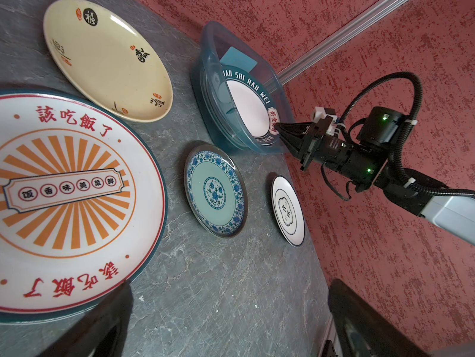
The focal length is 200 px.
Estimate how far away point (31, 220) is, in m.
0.16
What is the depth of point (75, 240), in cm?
17.6
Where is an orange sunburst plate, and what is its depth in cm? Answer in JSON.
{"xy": [55, 198], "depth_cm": 17.5}
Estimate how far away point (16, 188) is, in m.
0.16
